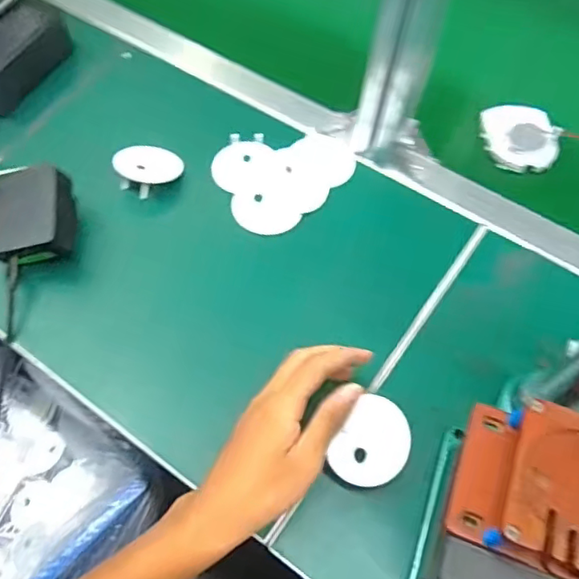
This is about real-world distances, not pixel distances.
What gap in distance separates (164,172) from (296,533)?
0.343 meters

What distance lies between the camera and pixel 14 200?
47.9 centimetres

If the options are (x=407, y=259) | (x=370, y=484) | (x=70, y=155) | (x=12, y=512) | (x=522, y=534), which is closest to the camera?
(x=522, y=534)

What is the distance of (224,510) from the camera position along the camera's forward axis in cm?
35.3

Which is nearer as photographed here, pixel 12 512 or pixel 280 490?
pixel 280 490

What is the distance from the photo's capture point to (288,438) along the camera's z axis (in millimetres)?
371

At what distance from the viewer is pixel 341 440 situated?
40.2 cm

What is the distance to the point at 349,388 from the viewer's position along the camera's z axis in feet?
1.291

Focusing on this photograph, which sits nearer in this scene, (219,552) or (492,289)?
(219,552)

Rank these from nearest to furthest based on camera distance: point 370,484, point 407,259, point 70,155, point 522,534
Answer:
1. point 522,534
2. point 370,484
3. point 407,259
4. point 70,155

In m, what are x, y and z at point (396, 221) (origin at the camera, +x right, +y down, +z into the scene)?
(0.098, -0.062, 0.545)

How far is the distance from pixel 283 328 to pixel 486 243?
19.7cm

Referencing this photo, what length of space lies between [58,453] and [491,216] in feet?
1.993

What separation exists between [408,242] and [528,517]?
0.913 feet

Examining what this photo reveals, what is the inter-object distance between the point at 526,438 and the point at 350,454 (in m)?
0.116

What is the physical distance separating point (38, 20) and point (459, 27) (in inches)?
24.54

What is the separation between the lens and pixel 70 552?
52.8 cm

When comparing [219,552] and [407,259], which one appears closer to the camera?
[219,552]

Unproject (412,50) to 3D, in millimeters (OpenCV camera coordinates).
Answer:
(95, -188, 471)

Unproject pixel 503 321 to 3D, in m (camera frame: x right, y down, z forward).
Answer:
(0.183, 0.028, 0.512)

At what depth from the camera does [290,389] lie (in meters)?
0.379

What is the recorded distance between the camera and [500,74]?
3.074 feet

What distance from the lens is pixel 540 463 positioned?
13.14 inches
